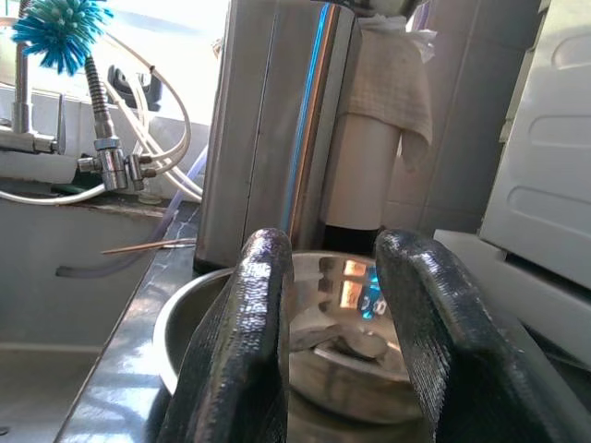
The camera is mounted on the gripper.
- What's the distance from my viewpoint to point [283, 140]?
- 0.303 metres.
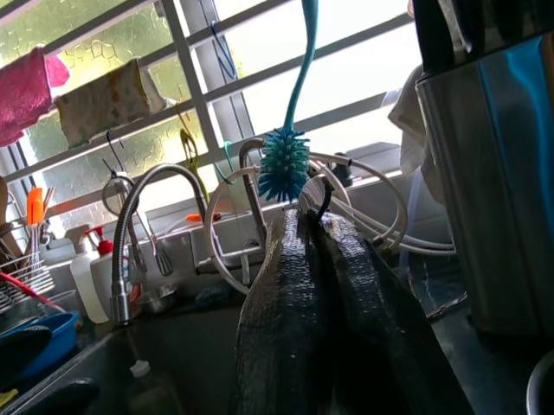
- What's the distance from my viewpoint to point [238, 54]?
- 0.641 metres.
